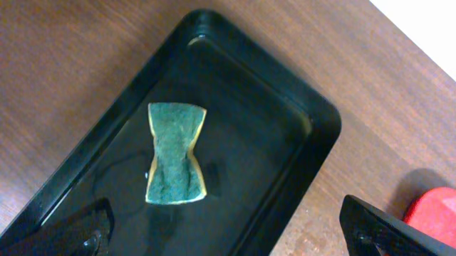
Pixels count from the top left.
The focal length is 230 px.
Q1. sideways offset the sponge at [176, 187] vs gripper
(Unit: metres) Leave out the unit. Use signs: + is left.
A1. 0.046

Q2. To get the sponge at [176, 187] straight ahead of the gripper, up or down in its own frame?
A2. down

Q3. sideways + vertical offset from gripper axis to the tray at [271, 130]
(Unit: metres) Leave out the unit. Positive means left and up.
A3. [-0.049, -0.045]

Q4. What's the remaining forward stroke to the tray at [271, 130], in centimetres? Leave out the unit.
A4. 16.3

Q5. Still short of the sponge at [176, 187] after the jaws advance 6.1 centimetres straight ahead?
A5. Yes.

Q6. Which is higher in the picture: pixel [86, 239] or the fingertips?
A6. The fingertips.

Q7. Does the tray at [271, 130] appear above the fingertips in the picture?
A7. Yes.

